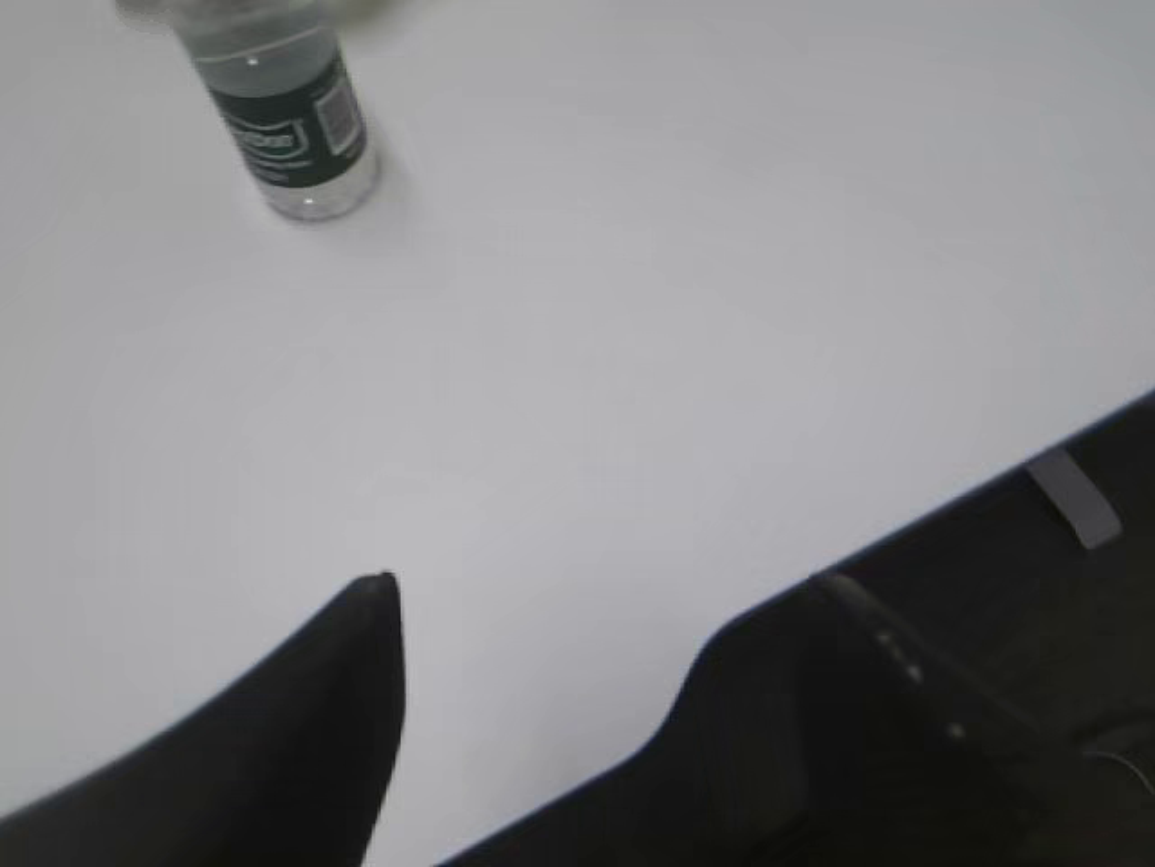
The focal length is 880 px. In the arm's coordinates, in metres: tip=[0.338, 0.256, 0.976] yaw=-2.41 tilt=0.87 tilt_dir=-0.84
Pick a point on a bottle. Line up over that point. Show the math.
Bottle: pixel (266, 55)
Going straight down, the gripper lands at: (583, 802)
Offset right in the picture: about -0.124 m
Offset up in the picture: about 0.255 m
Picture right, in the arm's axes = (cos(yaw), sin(yaw)) = (cos(-2.41), sin(-2.41)) = (-0.744, -0.668)
Picture up, in the arm's axes = (-sin(yaw), cos(yaw)) = (0.668, -0.744)
Move = offset right * picture right + offset up * picture up = -0.124 * (-0.744, -0.668) + 0.255 * (0.668, -0.744) = (0.263, -0.107) m
Target = tip + move = (0.338, 0.256) + (0.263, -0.107) = (0.601, 0.149) m
Distance to move = sqrt(0.263^2 + (-0.107)^2) = 0.284 m
Lined up before the move (within 0.02 m)? 0.284 >= 0.02, so no
